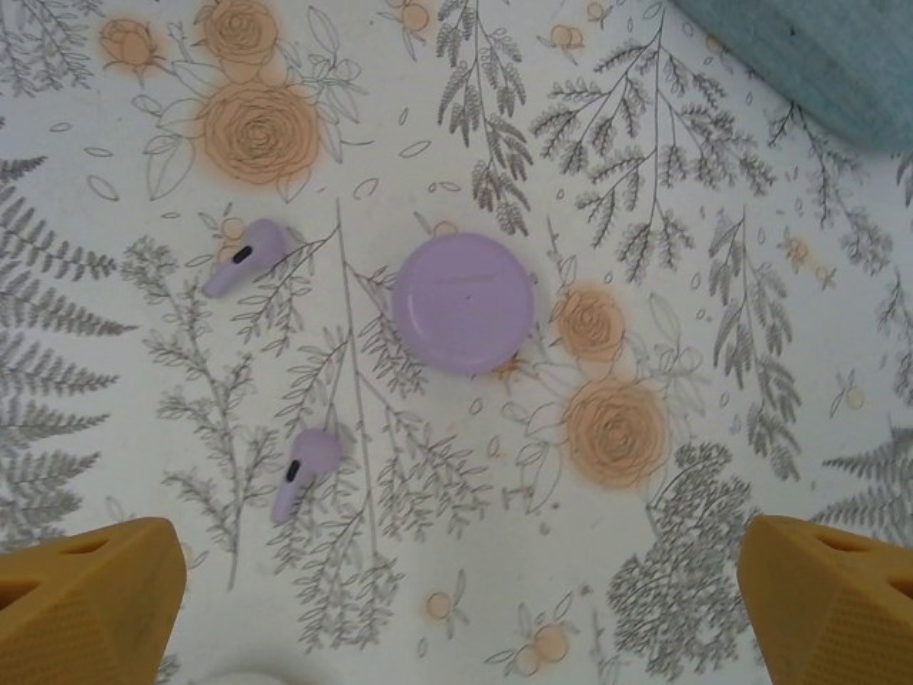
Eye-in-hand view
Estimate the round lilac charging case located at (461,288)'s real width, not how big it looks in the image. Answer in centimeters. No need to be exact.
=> 5 cm
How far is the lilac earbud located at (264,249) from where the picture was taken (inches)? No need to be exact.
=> 8 in
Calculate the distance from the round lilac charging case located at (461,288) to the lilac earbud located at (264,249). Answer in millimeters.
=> 68 mm
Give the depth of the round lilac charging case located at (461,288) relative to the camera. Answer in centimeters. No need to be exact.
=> 19 cm
